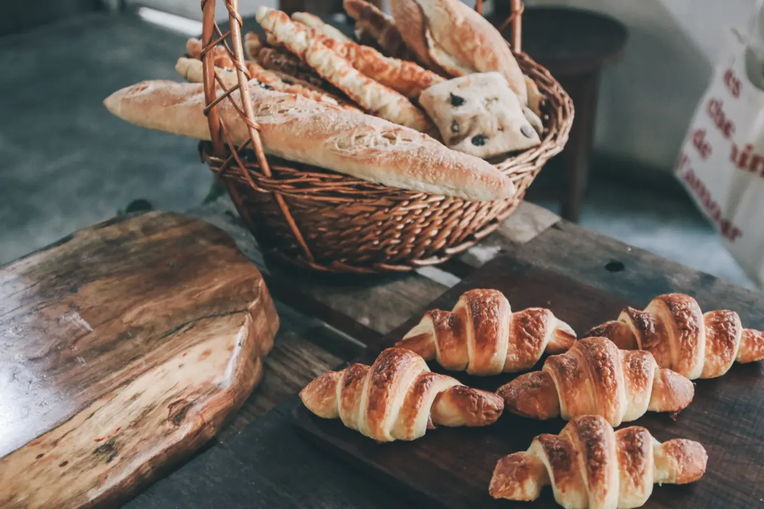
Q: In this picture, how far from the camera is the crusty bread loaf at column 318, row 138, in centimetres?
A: Maybe 89.4 cm.
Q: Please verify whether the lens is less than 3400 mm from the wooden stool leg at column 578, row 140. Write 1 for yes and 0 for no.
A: 1
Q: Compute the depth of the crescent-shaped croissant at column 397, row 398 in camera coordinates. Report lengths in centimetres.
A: Looks like 78.5 cm.
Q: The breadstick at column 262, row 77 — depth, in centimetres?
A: 101.9 cm from the camera.
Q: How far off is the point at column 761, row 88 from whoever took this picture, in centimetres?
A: Maybe 140.6 cm.
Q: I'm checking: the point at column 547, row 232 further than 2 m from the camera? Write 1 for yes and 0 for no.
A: 0
